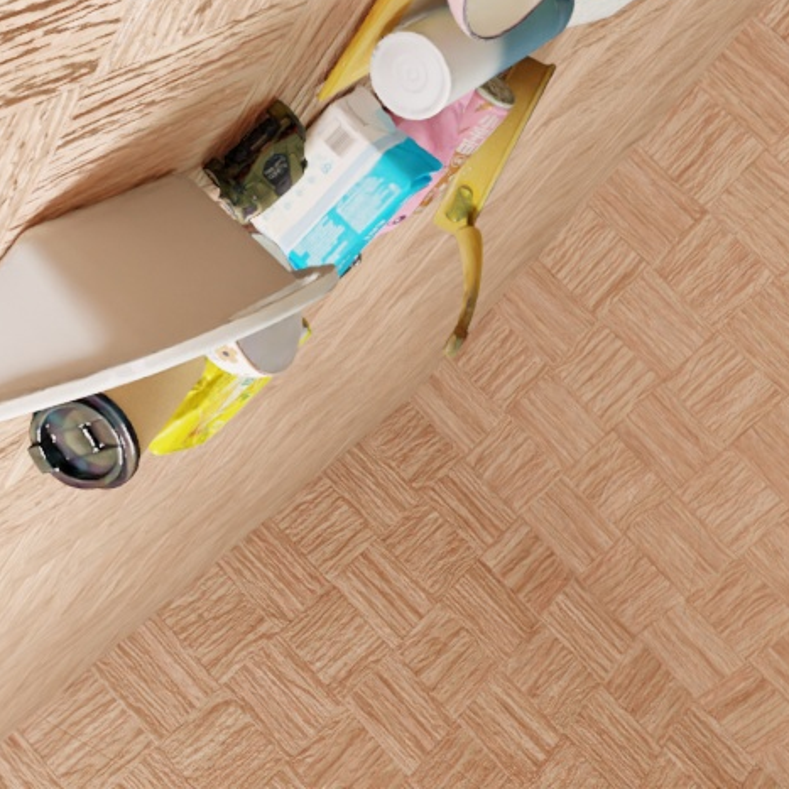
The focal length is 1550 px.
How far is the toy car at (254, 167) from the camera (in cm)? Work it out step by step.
Opposite edges: (219, 201), (303, 124)
Real size parallel to the image plane ≈ 7.8 cm
Size in pixels = √((303 - 219)² + (201 - 124)²) = 114 px
Depth = focal length · real size / size in pixels = 1550 · 7.8 / 114 = 106.1 cm
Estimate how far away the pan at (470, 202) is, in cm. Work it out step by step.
Opposite edges: (536, 60), (444, 350)
Real size parallel to the image plane ≈ 28.9 cm
Size in pixels = √((536 - 444)² + (350 - 60)²) = 304 px
Depth = focal length · real size / size in pixels = 1550 · 28.9 / 304 = 147.4 cm
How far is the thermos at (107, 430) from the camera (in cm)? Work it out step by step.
Opposite edges: (28, 430), (207, 370)
Real size parallel to the image plane ≈ 14.4 cm
Size in pixels = √((207 - 28)² + (430 - 370)²) = 189 px
Depth = focal length · real size / size in pixels = 1550 · 14.4 / 189 = 118.1 cm
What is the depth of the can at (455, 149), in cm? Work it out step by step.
Opposite edges: (514, 99), (417, 204)
Real size parallel to the image plane ≈ 13.1 cm
Size in pixels = √((514 - 417)² + (204 - 99)²) = 143 px
Depth = focal length · real size / size in pixels = 1550 · 13.1 / 143 = 142.0 cm
